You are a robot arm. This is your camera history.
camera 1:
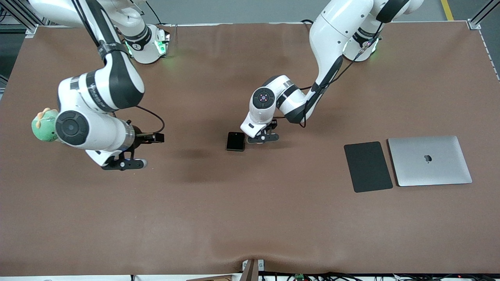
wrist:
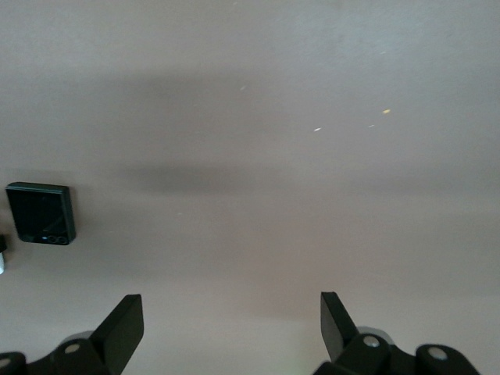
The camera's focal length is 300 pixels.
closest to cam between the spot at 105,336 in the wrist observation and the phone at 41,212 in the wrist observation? spot at 105,336 in the wrist observation
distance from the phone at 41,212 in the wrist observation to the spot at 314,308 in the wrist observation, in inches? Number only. 16.0
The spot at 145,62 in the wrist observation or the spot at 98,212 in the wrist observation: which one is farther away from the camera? spot at 98,212 in the wrist observation
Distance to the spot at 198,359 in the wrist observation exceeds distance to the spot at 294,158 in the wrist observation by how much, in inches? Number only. 5.6
